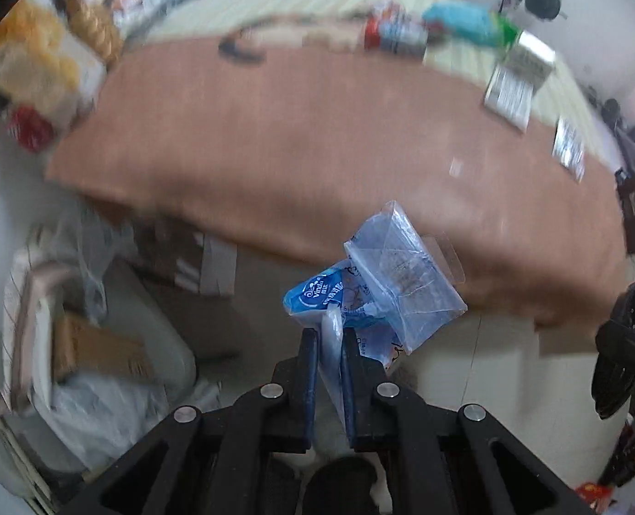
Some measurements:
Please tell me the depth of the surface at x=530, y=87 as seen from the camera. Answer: 292 millimeters.
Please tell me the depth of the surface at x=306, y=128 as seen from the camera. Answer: 275 millimeters.
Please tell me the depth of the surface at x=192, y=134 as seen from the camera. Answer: 277 millimeters.
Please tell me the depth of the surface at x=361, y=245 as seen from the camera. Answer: 136 millimeters.
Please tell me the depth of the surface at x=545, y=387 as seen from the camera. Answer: 810 millimeters.
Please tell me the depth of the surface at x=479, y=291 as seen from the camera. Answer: 264 millimeters.
